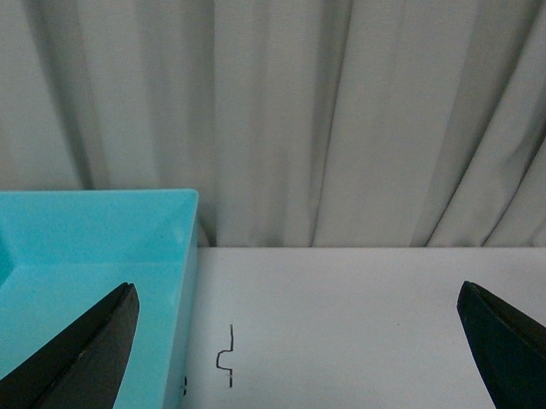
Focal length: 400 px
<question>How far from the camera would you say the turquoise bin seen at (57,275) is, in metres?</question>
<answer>0.463</answer>
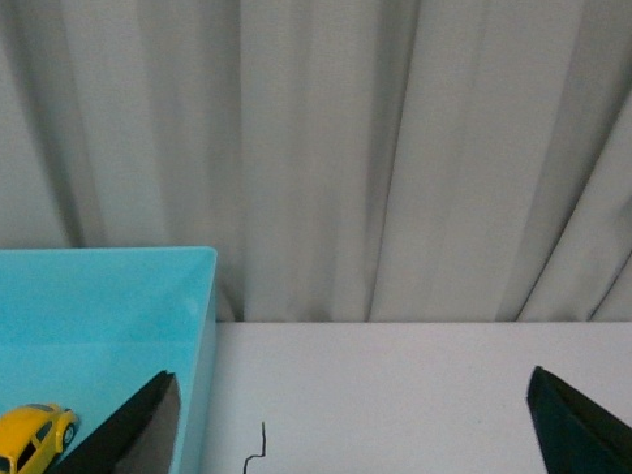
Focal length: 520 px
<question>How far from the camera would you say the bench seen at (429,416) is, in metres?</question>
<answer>0.427</answer>
